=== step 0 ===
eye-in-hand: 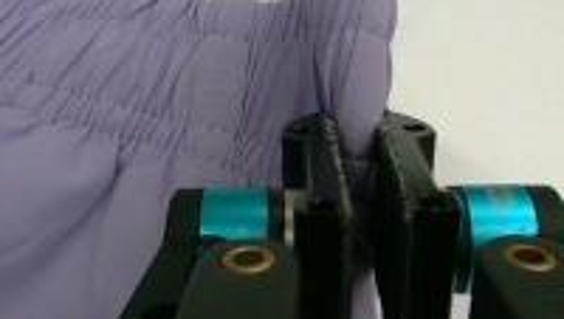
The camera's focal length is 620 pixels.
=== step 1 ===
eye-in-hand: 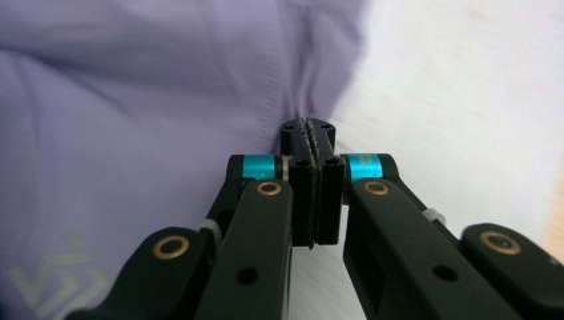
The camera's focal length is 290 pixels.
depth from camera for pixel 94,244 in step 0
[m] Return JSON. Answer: {"value_m": 0.139}
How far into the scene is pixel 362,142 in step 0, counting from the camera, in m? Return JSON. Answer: {"value_m": 0.113}
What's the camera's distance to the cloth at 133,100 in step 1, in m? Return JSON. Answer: {"value_m": 0.106}
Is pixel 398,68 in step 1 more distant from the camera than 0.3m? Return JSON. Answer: {"value": false}
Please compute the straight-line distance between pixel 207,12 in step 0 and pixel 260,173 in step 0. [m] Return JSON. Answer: {"value_m": 0.049}
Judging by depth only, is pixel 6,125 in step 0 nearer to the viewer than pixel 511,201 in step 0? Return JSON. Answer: {"value": false}
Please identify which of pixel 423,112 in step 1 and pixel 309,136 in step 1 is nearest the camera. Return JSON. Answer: {"value": "pixel 309,136 in step 1"}
